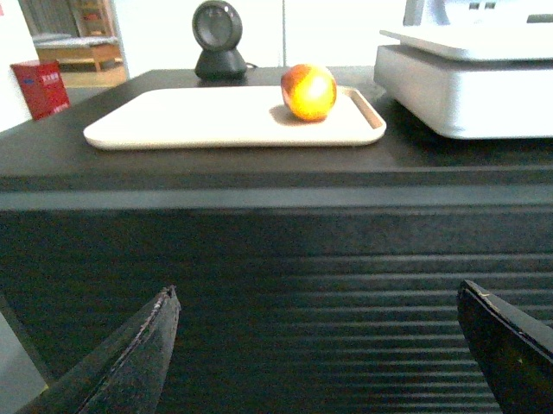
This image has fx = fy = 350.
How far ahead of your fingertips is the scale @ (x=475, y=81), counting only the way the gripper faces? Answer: about 20.5 cm
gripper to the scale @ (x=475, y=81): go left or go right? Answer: right
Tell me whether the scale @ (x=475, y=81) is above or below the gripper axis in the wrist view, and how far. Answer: up by 2.4 cm
